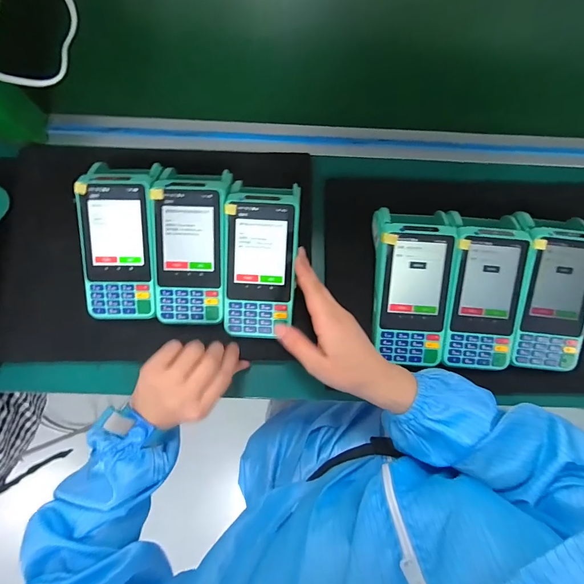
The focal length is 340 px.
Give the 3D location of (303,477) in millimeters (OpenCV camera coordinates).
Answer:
(15, 235, 436)

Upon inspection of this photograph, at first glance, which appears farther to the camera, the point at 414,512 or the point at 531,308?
the point at 531,308

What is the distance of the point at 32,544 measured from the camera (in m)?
0.320

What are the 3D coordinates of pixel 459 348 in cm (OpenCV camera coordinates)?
(17.9, 6.0, 36.6)

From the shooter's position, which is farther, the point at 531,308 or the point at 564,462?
the point at 531,308

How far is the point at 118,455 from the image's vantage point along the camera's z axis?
33.0cm

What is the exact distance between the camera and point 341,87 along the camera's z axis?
86.2cm

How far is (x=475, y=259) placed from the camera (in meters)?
0.353

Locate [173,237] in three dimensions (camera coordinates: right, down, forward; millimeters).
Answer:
(-124, -57, 360)

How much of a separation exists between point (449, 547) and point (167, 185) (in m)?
0.379

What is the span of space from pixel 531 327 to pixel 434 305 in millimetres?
108

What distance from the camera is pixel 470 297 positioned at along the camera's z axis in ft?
1.177

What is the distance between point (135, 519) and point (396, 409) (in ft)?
0.955

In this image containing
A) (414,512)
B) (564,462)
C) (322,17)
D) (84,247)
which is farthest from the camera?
(322,17)

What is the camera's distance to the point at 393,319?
363mm

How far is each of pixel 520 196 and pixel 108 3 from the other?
764mm

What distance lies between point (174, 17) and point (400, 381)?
790 mm

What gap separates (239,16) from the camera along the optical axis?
734 millimetres

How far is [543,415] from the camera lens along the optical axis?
1.075 feet

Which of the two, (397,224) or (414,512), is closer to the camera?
(414,512)

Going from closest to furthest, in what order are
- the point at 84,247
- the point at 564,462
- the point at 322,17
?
the point at 564,462
the point at 84,247
the point at 322,17

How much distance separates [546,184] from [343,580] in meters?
0.549

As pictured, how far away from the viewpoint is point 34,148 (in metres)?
0.418
